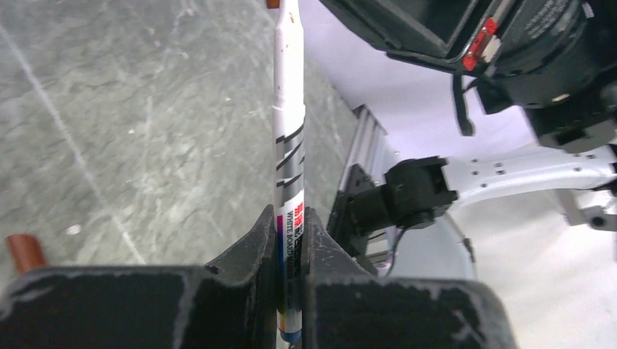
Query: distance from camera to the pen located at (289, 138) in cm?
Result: 9.1 centimeters
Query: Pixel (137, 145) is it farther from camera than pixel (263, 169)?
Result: no
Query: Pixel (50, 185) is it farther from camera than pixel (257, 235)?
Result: yes
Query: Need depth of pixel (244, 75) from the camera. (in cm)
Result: 42.9 centimeters
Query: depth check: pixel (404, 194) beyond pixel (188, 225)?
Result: yes
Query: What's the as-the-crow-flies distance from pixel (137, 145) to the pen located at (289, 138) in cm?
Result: 23.9 centimeters
